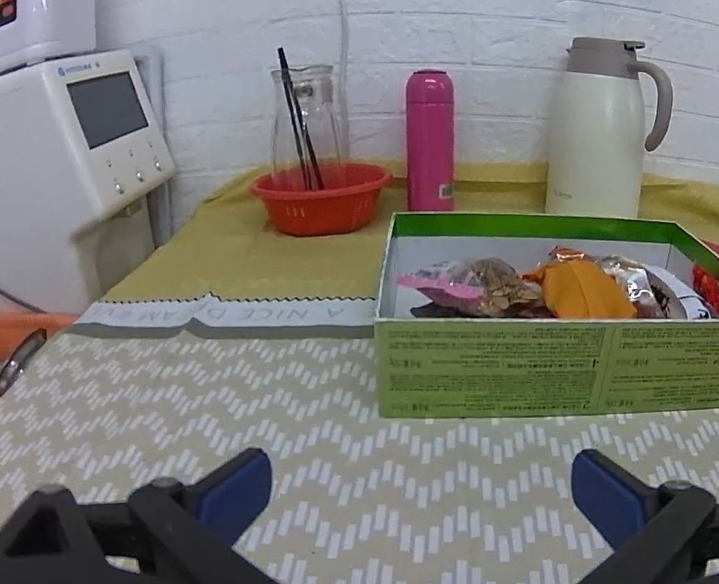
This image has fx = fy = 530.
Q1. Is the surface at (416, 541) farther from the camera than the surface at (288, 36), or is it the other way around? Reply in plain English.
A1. That would be the surface at (288, 36).

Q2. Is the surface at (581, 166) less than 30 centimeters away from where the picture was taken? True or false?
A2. false

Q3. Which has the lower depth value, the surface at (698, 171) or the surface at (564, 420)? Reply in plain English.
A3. It's the surface at (564, 420).

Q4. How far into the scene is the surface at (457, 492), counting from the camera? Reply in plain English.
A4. Its depth is about 26.5 centimeters.

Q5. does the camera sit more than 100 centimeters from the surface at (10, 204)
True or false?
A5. false

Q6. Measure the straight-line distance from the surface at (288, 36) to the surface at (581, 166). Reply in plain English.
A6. Somewhere around 46.4 centimeters.

